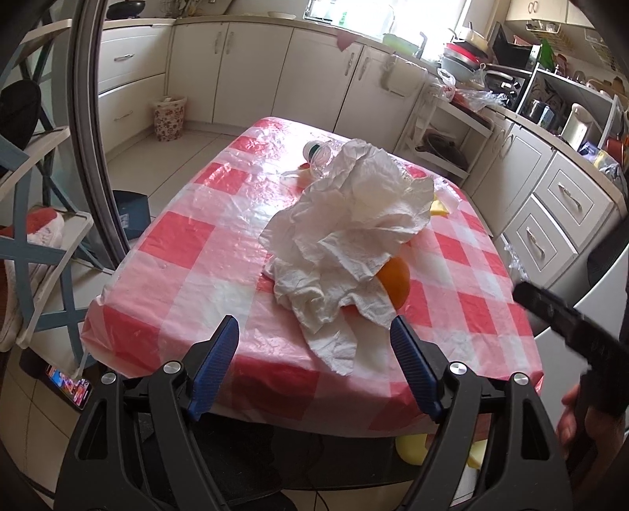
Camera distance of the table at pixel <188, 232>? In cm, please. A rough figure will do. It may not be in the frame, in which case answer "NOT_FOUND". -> 20 cm
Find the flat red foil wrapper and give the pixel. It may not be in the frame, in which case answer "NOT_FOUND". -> NOT_FOUND
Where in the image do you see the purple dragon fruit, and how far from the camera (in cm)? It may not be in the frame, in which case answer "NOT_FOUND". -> NOT_FOUND
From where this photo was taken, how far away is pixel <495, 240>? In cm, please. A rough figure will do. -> 80 cm
